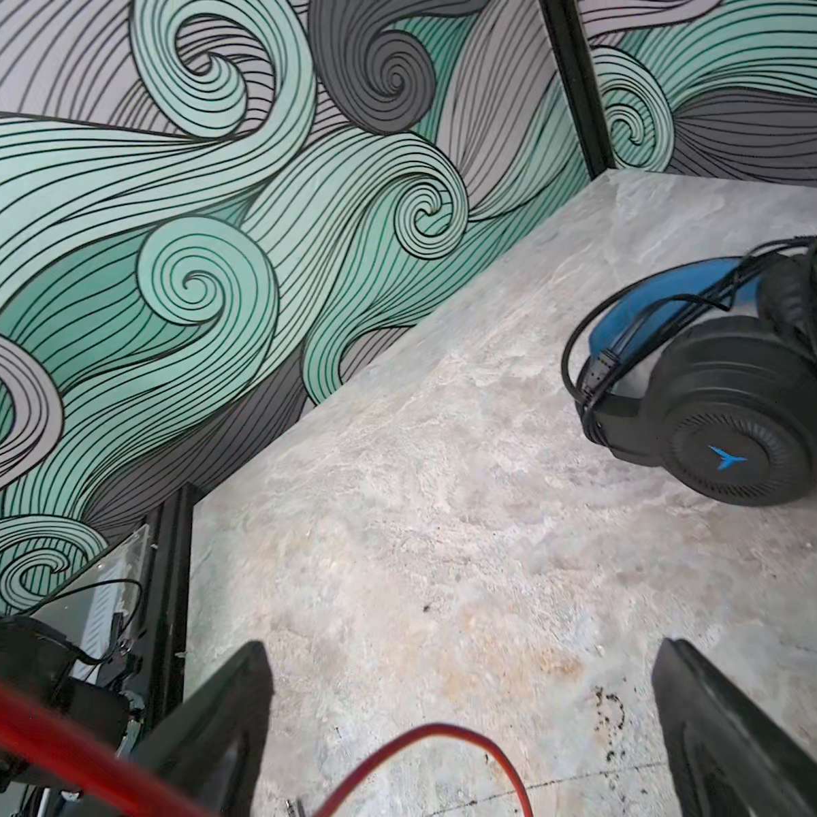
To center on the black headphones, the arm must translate right.
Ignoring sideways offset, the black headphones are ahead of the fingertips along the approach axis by 5.3 in.
